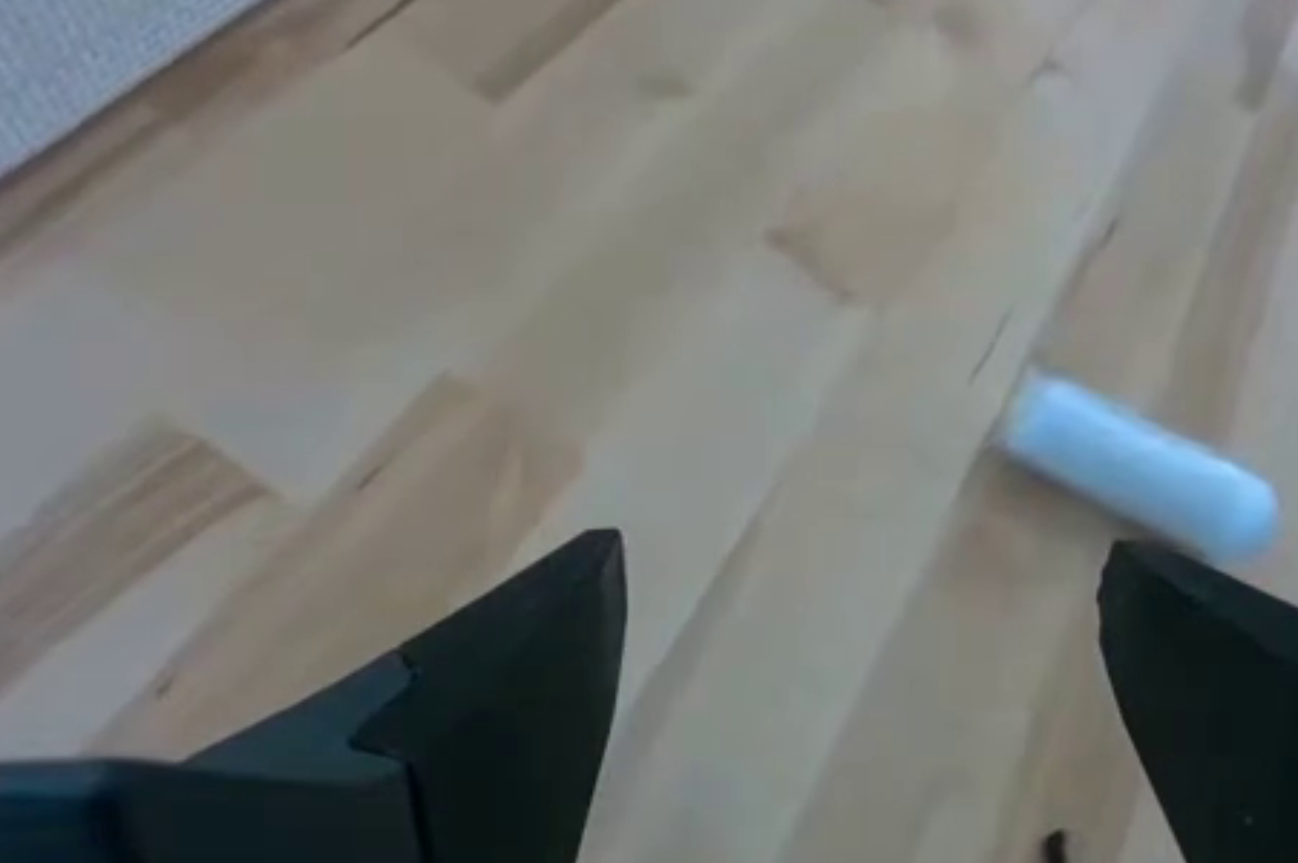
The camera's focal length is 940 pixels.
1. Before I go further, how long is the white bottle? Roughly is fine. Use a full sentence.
The longest visible dimension of the white bottle is 8 cm.
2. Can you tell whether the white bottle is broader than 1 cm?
Yep
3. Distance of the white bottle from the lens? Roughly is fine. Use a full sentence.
The white bottle sits 26 cm from the camera.
